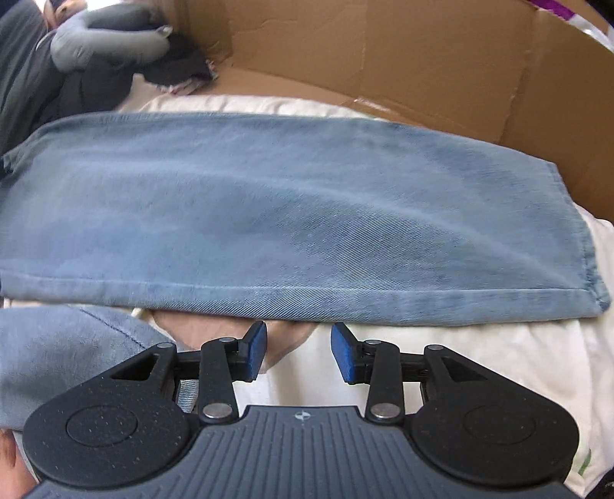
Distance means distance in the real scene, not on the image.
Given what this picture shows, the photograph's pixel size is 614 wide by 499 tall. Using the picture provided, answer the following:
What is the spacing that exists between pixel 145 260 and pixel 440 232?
24.0 centimetres

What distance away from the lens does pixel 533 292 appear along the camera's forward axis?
0.582 ft

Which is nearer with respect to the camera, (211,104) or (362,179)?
(362,179)

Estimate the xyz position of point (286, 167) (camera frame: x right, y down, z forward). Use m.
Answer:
(-0.016, -0.087, 0.255)

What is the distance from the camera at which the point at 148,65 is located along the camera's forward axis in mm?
374

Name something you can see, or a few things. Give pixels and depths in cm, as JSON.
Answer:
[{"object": "jeans", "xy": [291, 214], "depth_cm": 22.5}]

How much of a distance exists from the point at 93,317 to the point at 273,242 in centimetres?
15.7

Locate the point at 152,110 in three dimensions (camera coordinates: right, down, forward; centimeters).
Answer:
(-21.9, -22.0, 33.4)

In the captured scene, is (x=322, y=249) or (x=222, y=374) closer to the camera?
(x=222, y=374)

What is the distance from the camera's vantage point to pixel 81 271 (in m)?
0.21

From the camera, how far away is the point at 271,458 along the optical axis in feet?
0.14

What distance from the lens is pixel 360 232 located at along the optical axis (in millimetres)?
214

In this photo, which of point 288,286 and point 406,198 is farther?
point 406,198

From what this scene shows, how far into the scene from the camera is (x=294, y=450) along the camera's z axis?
0.05 m

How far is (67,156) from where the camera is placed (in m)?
0.28

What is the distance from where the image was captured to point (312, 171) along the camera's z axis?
0.25 meters

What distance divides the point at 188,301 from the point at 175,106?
312mm

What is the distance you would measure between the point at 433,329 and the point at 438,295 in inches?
0.96
